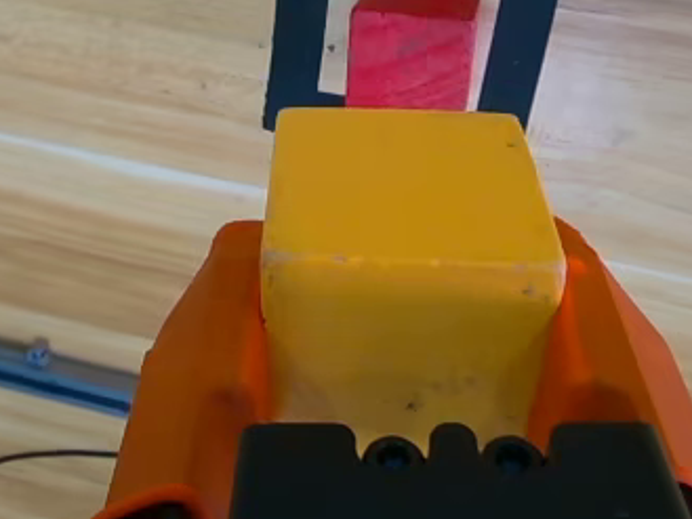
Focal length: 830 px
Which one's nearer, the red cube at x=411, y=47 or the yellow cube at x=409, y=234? The yellow cube.
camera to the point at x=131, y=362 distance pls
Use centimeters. 40.5 centimeters.
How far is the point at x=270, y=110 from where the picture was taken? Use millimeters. 326 millimeters.
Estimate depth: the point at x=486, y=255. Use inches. 4.8 inches.
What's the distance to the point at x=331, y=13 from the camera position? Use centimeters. 30.2 centimeters.
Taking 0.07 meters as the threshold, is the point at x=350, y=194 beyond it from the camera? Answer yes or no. Yes.
